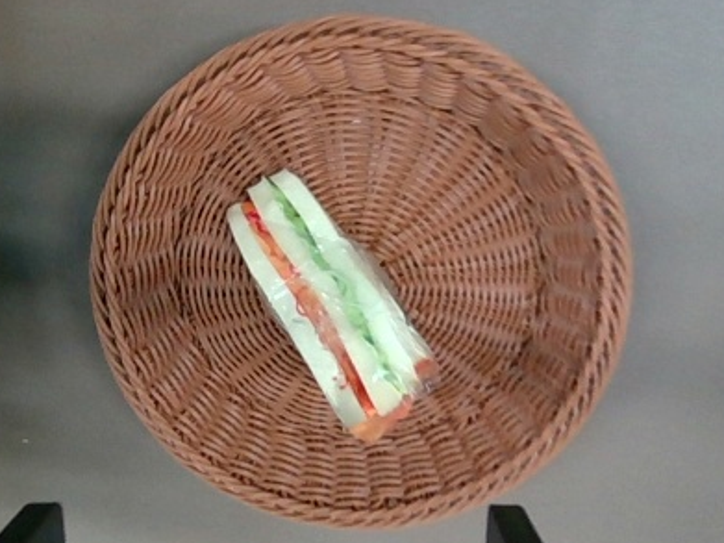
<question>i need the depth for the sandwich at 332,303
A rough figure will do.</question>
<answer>35 cm</answer>
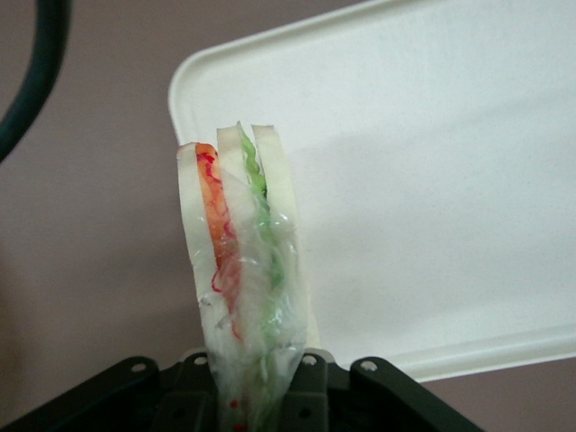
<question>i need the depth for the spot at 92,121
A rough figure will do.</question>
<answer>26 cm</answer>
